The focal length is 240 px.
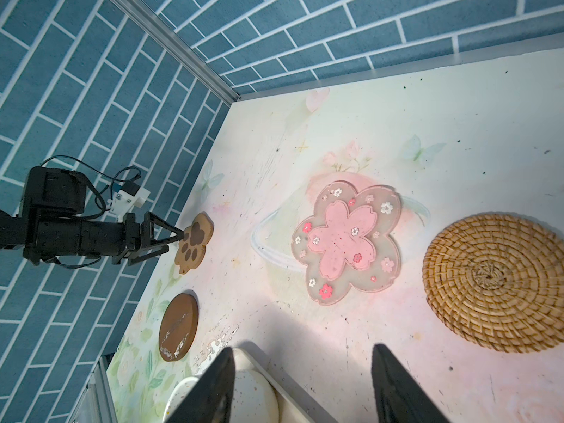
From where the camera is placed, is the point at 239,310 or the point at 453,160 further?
the point at 239,310

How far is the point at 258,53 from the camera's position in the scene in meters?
0.503

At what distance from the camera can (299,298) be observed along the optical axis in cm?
31.1

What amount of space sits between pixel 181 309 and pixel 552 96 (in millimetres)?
581

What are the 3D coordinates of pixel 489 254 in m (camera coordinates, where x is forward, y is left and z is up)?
(0.198, -0.185, -0.035)

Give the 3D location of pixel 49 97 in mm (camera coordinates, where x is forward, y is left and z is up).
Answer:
(496, 446, 204)

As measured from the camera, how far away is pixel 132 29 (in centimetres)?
55.3

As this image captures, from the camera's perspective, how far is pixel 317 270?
1.009ft

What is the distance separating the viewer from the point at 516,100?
0.753 feet

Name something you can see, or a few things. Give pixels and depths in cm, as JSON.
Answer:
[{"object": "round woven rattan coaster", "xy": [505, 282], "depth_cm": 18.5}]

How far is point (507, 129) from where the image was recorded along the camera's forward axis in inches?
8.90

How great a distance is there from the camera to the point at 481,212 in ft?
0.707

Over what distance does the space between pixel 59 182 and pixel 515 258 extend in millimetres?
553

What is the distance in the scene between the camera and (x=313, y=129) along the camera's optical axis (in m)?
0.413

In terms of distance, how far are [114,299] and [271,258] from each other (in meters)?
0.501

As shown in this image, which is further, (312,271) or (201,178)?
(201,178)

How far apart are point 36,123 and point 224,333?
0.519 meters

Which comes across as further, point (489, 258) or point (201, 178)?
point (201, 178)
